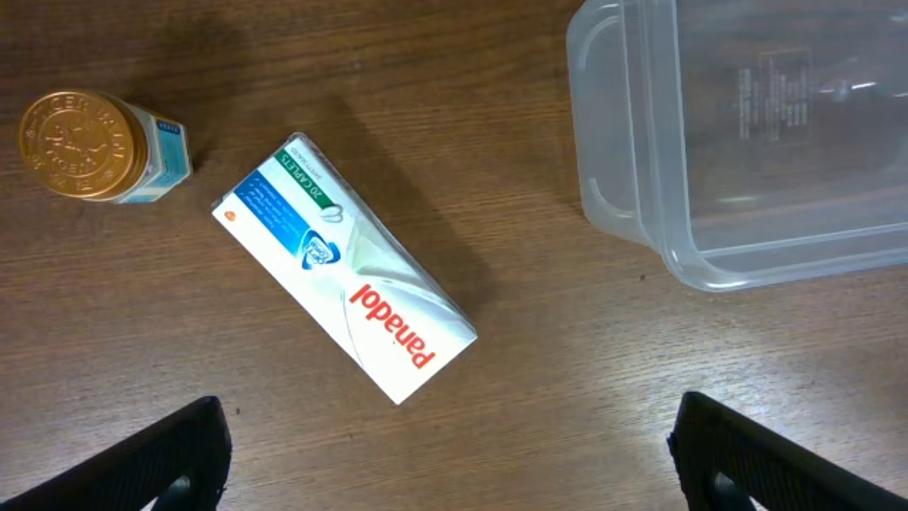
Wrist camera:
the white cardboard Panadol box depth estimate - 19.7 cm
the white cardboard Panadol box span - 11.9 cm
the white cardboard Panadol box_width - 5.0 cm
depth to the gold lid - 16.4 cm
